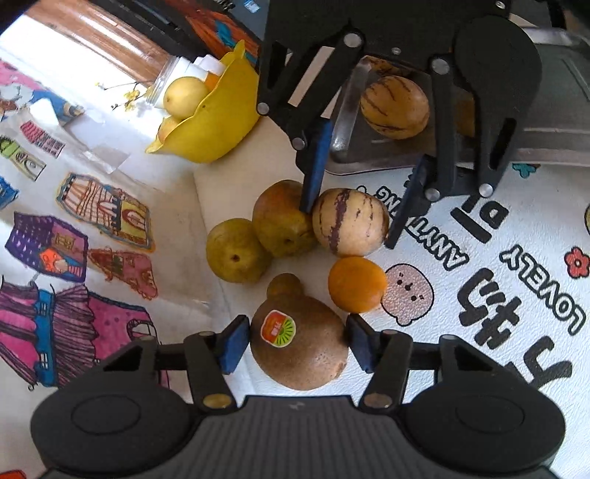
<question>Let me know the depth of the surface at (466, 338).
a: 22cm b: 4cm c: 12cm d: 7cm</question>
<answer>c</answer>
<question>How far does the surface at (358, 396) lie from the point of view of this shot?
a: 57cm b: 36cm c: 23cm d: 14cm</question>
<answer>d</answer>
<question>Is the distance from the camera to the surface at (96, 102) greater than the distance to the surface at (445, 226)?
a: No b: Yes</question>
<answer>b</answer>
<question>Range to the surface at (194, 58)?
a: 54cm b: 30cm c: 99cm</question>
<answer>a</answer>
<question>How far into the scene is the surface at (464, 62), counting from the camera?
a: 15cm b: 28cm c: 8cm d: 4cm</question>
<answer>c</answer>
<question>Say how far the surface at (358, 396) is from the surface at (194, 58).
a: 153cm b: 584cm c: 78cm d: 299cm</question>
<answer>c</answer>
<question>What depth would a depth sensor at the camera report for the surface at (218, 345)?
a: 11cm b: 6cm</question>
<answer>a</answer>
<question>Work out how far the surface at (466, 338) is from the surface at (445, 226).
a: 21cm b: 7cm c: 12cm</question>
<answer>b</answer>
